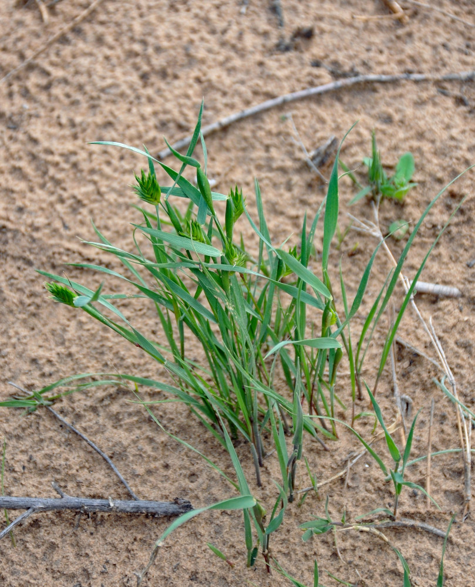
### need distance the dead branch @ column 86, row 439 to the dry grass stalk @ column 429, row 452
Give it in millimeters.
Roughly 171 mm.

### what depth is the weathered wood stick @ column 437, row 289 at
Give it in millimeters.
Maybe 420 mm.

